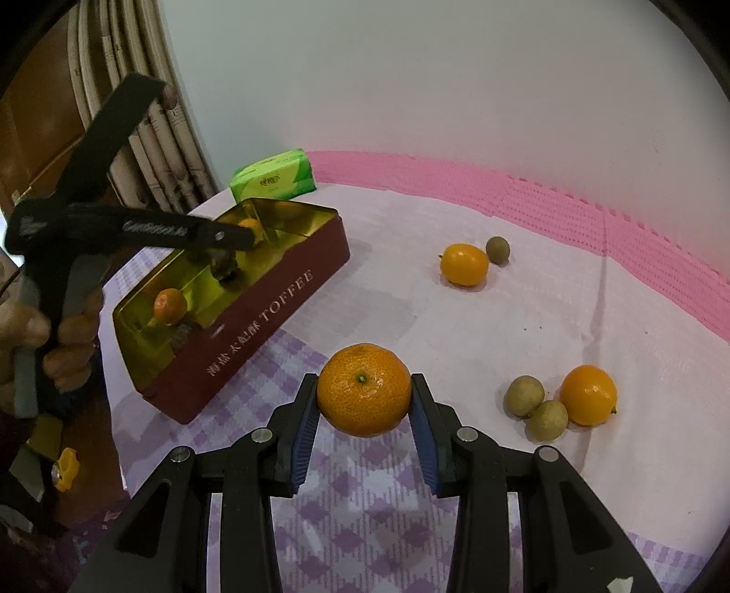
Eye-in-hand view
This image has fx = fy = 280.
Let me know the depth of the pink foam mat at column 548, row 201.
Around 12.1 in.
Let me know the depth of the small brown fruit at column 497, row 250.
Around 9.0 in.
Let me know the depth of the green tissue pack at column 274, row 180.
Around 15.3 in.
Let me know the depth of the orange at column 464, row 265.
Around 8.3 in.
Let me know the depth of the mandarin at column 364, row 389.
Around 3.9 in.
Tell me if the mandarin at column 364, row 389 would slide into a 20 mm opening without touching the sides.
no
